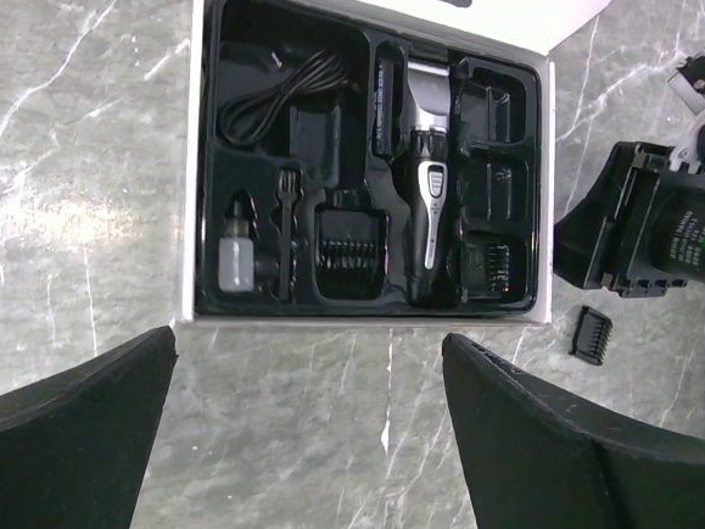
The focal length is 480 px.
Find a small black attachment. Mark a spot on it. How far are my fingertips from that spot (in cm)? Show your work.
Where the fingertips would meet: pixel (306, 341), depth: about 14.9 cm
Small black attachment: pixel (593, 329), depth: about 45.7 cm
Forward = object depth - fingertip depth = 45.7 - 14.9 = 30.8 cm
Right of the fingertips: about 26.4 cm
Down from the fingertips: about 2.6 cm
Distance = sqrt(forward^2 + right^2 + down^2) = sqrt(30.8^2 + 26.4^2 + 2.6^2) = 40.6 cm
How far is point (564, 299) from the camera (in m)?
0.45
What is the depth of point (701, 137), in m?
0.29
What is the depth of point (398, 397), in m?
0.39
